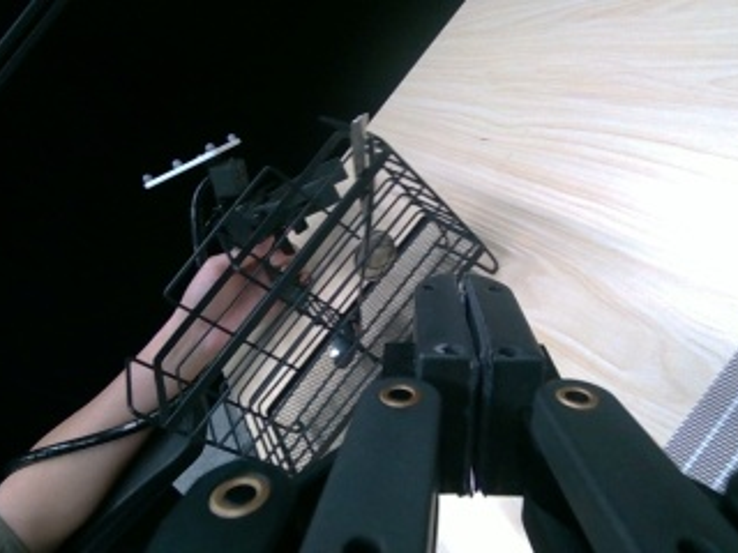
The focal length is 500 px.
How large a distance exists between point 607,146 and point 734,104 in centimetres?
7.7

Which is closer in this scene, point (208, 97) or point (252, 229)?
point (252, 229)

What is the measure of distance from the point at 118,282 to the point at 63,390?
0.32 m

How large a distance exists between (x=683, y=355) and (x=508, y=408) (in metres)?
0.21

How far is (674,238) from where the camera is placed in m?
0.27

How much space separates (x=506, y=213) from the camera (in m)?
0.38

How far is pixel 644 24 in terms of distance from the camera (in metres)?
0.38

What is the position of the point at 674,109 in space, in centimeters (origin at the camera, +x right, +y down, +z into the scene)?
(20.2, -11.1, 31.5)

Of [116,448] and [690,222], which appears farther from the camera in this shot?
[116,448]

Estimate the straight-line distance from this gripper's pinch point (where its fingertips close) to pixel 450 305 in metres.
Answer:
0.01

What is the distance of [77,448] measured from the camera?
1.520 ft

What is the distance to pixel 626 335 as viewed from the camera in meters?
0.26

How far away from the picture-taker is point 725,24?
0.32 metres

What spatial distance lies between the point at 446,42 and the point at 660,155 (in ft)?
1.23

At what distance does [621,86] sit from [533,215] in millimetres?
120

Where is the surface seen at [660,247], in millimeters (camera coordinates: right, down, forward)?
(167, -17, 274)

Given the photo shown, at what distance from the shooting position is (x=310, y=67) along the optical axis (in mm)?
1132

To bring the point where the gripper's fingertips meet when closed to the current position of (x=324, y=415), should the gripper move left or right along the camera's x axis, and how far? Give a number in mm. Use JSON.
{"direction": "left", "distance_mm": 52}

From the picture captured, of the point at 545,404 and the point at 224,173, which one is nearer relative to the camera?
the point at 545,404

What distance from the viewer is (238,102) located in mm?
1107

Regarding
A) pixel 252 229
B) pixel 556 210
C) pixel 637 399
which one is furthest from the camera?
pixel 252 229

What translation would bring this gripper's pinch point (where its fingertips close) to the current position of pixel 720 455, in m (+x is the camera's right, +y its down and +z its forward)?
(0.135, 0.071, 0.094)

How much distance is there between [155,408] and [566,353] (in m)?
0.38

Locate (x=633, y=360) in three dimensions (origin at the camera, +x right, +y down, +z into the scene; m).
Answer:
(0.139, 0.044, 0.253)

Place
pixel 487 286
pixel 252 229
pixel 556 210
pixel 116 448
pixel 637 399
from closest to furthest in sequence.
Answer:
pixel 487 286
pixel 637 399
pixel 556 210
pixel 252 229
pixel 116 448

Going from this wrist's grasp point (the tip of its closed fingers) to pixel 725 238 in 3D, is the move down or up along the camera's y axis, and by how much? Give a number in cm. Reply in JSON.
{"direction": "up", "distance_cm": 2.7}

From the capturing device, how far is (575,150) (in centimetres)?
36.0
